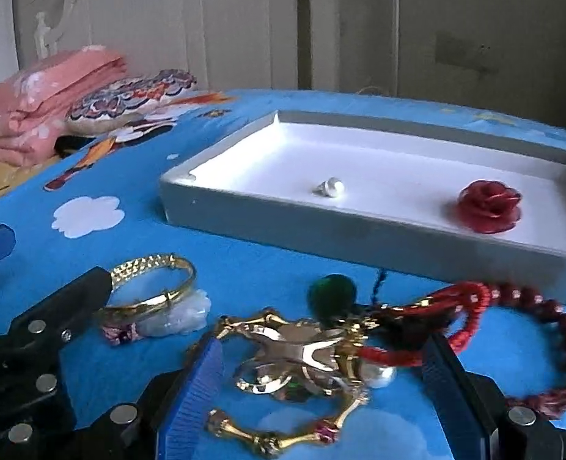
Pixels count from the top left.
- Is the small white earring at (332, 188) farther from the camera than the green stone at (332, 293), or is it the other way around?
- The small white earring
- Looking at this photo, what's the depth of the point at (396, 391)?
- About 131 mm
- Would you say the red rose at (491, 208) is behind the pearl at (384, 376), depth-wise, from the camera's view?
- Yes
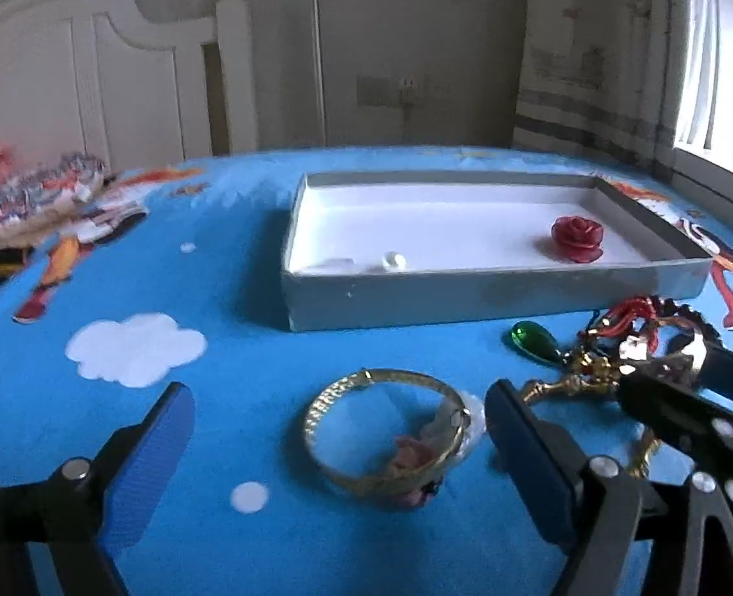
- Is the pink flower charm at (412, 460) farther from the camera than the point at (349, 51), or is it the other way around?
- The point at (349, 51)
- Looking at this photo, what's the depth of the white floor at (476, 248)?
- About 274 mm
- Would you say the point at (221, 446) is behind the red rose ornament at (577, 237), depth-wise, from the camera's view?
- No
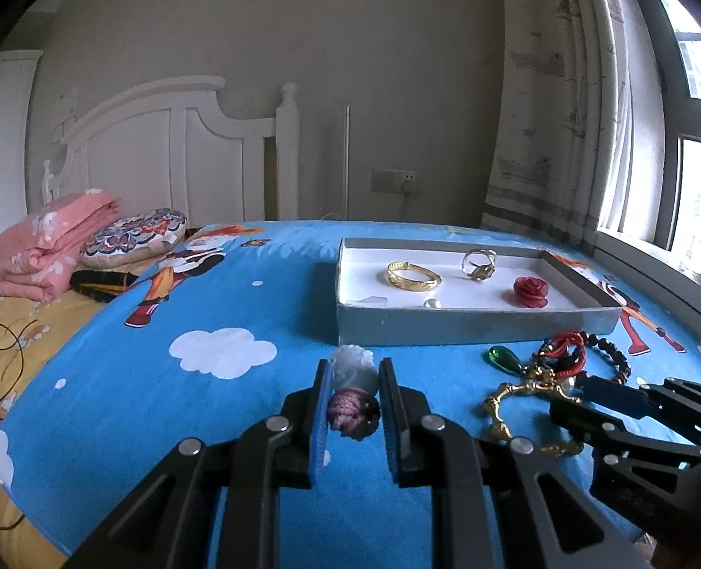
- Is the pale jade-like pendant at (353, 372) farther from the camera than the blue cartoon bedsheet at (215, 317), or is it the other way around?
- The blue cartoon bedsheet
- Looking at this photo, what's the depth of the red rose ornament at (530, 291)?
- About 258 mm
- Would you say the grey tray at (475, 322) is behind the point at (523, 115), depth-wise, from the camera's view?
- No
